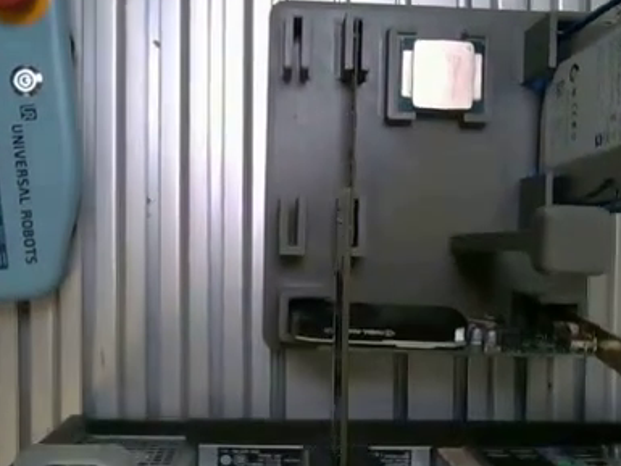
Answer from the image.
Prompt: What depth would a depth sensor at the camera report for the surface at (81, 378), in inches?
Response: 15.3 inches

Prompt: At what distance from the camera does the surface at (328, 118) appear, in inches?
Response: 15.9 inches

Prompt: Let me know the depth of the surface at (568, 384). (in inches)
Response: 16.3 inches

Prompt: What distance separates the surface at (21, 434) from the camera, in inches?
Response: 15.1 inches

Prompt: What's the camera depth reading for the surface at (391, 31), in inches?
Response: 15.6 inches

Prompt: How far do you reckon the surface at (81, 378) is from the surface at (328, 118), in inches?
Response: 8.8 inches

Prompt: How far away does the surface at (475, 374) sit from the point where this was shot, in inches?
Response: 16.1 inches

